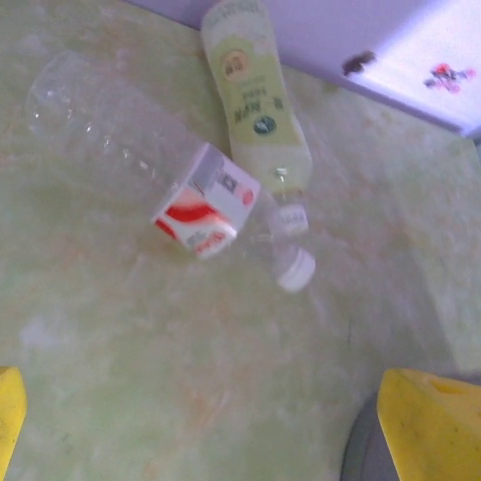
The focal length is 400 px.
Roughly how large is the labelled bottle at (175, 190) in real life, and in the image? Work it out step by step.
Actual size ≈ 22.8 cm
Edges: (34, 80), (300, 288)
Size in pixels = √((300 − 34)² + (288 − 80)²) = 338 px
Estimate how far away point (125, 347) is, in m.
0.254
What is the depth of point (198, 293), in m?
0.294
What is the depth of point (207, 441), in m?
0.257
